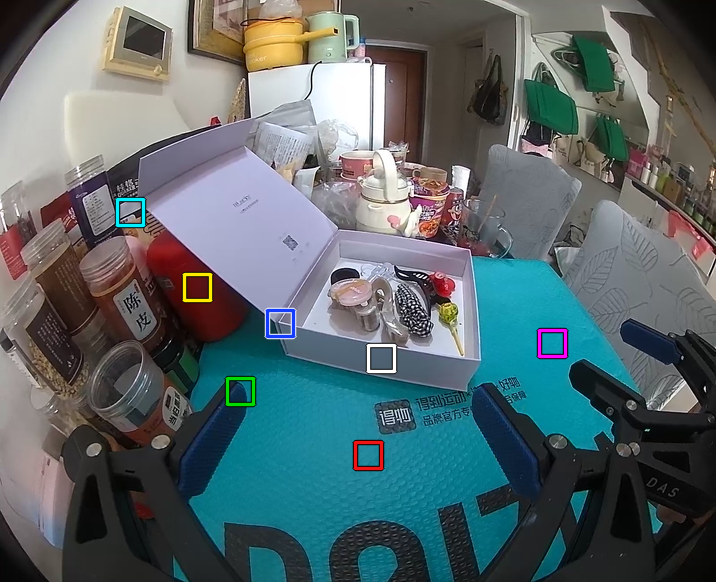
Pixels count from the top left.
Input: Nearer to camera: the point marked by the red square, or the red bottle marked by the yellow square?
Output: The point marked by the red square
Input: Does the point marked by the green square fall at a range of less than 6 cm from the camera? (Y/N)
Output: N
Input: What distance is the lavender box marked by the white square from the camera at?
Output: 28 cm
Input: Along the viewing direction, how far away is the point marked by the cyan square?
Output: 27 cm
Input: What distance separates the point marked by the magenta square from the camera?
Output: 33 cm
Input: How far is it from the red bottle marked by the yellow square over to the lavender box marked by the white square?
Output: 22 cm
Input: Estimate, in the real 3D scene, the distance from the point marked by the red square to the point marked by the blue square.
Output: 17 cm
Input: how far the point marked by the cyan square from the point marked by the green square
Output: 35 cm
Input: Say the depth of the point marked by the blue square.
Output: 29 cm
